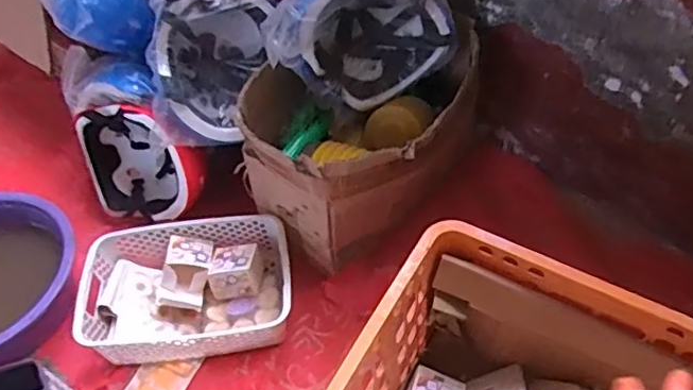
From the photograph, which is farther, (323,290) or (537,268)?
(323,290)

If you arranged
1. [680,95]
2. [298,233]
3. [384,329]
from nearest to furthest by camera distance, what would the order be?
[384,329]
[680,95]
[298,233]

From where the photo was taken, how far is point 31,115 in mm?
1232

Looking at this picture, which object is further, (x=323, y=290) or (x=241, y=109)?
(x=323, y=290)

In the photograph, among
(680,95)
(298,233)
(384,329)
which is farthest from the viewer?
(298,233)

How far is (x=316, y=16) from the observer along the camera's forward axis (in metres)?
0.780

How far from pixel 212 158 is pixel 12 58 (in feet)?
1.800

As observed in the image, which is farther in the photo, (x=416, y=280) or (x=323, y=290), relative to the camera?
(x=323, y=290)

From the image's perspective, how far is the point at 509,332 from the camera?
30.01 inches

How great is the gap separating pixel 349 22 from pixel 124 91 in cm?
36.4

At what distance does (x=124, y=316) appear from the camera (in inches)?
36.11

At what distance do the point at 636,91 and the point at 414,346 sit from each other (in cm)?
46.5

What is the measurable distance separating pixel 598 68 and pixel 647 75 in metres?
0.070

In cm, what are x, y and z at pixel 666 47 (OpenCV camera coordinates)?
(40.8, -18.8, 73.7)

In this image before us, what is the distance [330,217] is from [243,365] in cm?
26.3

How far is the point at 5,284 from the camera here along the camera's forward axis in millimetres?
1049

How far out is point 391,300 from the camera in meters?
0.619

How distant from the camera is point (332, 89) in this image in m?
0.888

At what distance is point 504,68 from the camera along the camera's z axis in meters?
0.925

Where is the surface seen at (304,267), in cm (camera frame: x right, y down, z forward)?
(-6.6, 11.4, 94.8)

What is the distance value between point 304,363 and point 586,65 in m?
0.599

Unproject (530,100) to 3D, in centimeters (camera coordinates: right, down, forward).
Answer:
(29.7, -15.2, 94.8)

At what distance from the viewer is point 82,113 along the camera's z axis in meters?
0.978
